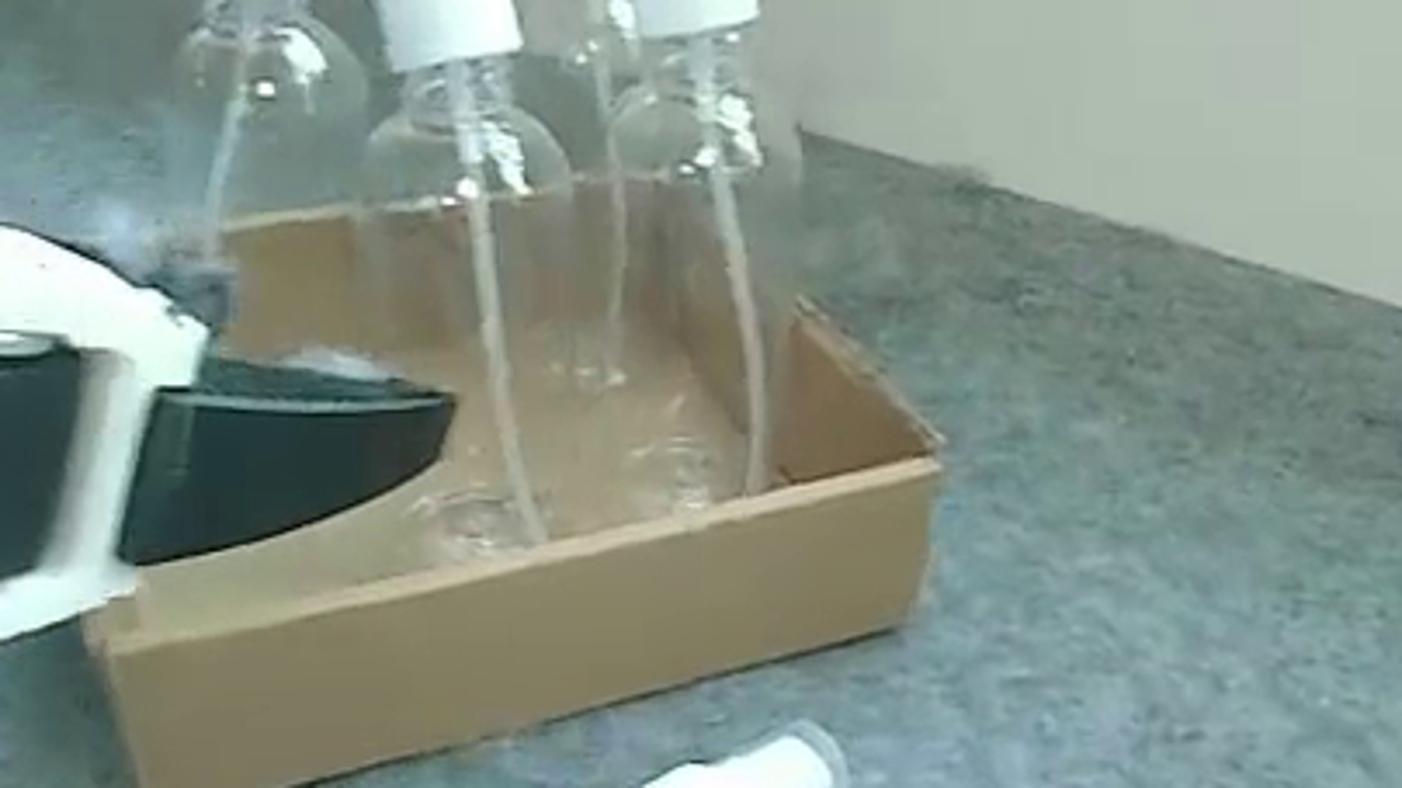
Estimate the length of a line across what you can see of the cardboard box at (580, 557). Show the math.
Real size ≈ 15.4 cm
Opposite edges: (116, 712), (936, 439)
Apparent size = √((936 - 116)² + (712 - 439)²) = 864 px
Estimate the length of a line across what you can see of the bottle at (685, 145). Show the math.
Real size ≈ 3.5 cm
Opposite edges: (615, 149), (799, 139)
Apparent size = √((799 - 615)² + (149 - 139)²) = 184 px
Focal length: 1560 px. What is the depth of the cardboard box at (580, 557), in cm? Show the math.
Distance = focal length · real size / apparent size = 1560 · 15.4 / 864 = 27.8 cm
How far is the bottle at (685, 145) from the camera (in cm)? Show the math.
Distance = focal length · real size / apparent size = 1560 · 3.5 / 184 = 29.7 cm
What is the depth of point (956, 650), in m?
0.316
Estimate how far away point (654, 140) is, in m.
0.295
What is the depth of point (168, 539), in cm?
20.6
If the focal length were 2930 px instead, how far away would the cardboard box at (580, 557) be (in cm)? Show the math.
Distance = focal length · real size / apparent size = 2930 · 15.4 / 864 = 52.2 cm
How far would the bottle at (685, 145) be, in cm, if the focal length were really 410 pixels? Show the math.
Distance = focal length · real size / apparent size = 410 · 3.5 / 184 = 7.8 cm
